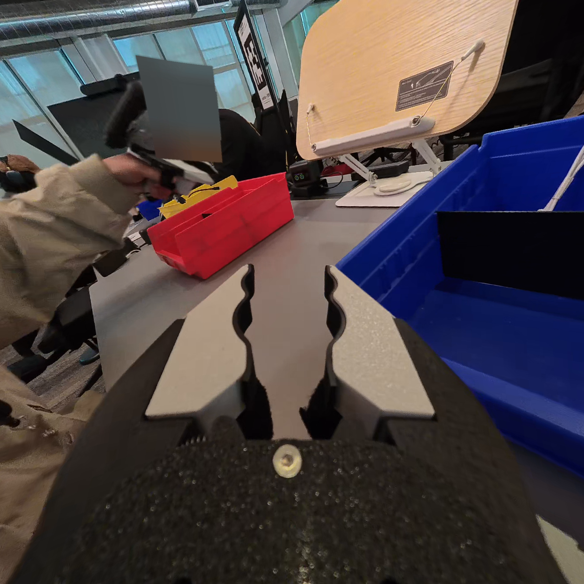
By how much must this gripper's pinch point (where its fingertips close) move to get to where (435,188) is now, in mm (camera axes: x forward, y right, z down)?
(76, 135, -82)

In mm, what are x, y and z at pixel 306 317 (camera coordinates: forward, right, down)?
(296, 17, 30)

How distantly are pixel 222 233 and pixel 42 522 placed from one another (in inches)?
18.46

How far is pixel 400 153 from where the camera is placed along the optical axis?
2.957m

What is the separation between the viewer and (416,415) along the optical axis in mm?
62

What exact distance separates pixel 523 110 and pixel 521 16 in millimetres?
366

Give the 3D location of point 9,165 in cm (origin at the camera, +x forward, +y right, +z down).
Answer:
(181.3, -209.2, -93.3)

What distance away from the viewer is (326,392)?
0.207 metres

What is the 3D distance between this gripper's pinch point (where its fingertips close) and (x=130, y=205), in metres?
0.473

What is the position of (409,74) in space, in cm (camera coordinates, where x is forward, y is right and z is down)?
(34.8, 16.8, -30.8)

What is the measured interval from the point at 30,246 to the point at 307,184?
59.7 centimetres

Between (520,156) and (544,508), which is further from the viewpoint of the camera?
(520,156)

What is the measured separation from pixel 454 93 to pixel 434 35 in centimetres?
8.6

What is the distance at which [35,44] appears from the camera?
336.6 cm

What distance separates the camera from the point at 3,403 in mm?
239

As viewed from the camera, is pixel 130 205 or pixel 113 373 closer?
pixel 113 373

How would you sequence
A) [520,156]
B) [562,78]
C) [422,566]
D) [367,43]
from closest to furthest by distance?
[422,566] → [520,156] → [367,43] → [562,78]

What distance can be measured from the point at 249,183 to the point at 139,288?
38.4cm

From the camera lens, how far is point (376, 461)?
49mm

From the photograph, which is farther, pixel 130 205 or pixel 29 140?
pixel 29 140

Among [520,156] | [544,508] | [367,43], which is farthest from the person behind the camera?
[367,43]

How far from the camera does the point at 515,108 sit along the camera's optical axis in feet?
4.028

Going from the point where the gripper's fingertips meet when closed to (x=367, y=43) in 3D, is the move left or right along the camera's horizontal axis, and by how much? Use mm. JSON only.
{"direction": "right", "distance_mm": 120}

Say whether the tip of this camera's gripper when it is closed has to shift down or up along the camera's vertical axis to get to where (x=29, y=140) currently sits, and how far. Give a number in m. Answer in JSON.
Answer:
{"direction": "up", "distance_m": 0.577}

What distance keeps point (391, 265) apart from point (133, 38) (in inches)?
244.61

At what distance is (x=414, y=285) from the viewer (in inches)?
9.13

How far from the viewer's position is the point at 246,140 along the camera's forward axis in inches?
51.20
